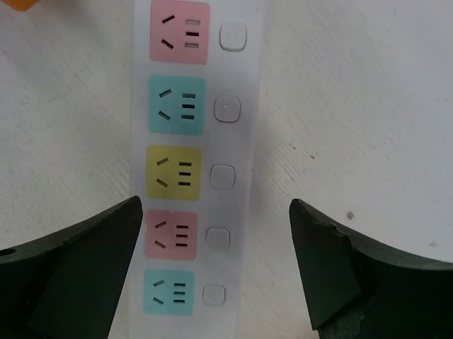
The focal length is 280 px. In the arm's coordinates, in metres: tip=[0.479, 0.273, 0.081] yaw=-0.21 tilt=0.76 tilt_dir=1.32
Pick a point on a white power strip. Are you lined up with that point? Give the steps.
White power strip: at (197, 63)
Spot straight below the gripper: (215, 194)
Gap right in the picture ≈ -0.011 m
Gap up in the picture ≈ 0.079 m
Picture right, in the arm's axes = (cos(yaw), sin(yaw)) = (cos(-0.21), sin(-0.21)) = (0.978, -0.208)
Picture up, in the arm's axes = (-sin(yaw), cos(yaw)) = (0.208, 0.978)
Move = gap right × picture right + gap up × picture up = -0.011 × (0.978, -0.208) + 0.079 × (0.208, 0.978) = (0.006, 0.080) m
Target = tip + move = (0.479, 0.273) + (0.006, 0.080) = (0.485, 0.353) m
Distance to move = √(0.006² + 0.080²) = 0.080 m
Lined up (within 0.02 m)? 0.080 ≥ 0.02, so no
